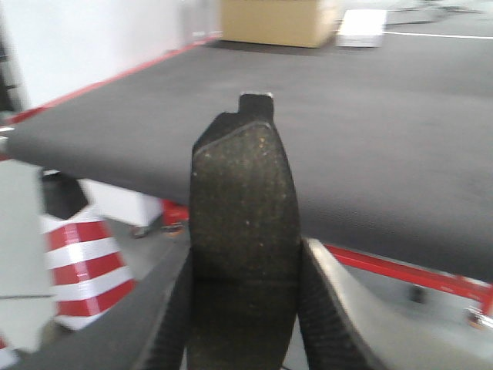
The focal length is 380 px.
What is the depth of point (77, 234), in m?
1.14
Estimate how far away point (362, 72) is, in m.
1.19
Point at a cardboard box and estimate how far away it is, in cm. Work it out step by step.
Pixel: (273, 21)
Endpoints: (220, 23), (337, 23)
Span in the image = 337 - 220 = 117 px
Actual span ≈ 49.5 cm
Depth = focal length × actual span / span in the image = 380 × 49.5 / 117 = 160.8 cm
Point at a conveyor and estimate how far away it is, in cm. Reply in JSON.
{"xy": [385, 131], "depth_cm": 83.2}
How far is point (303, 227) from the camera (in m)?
0.65
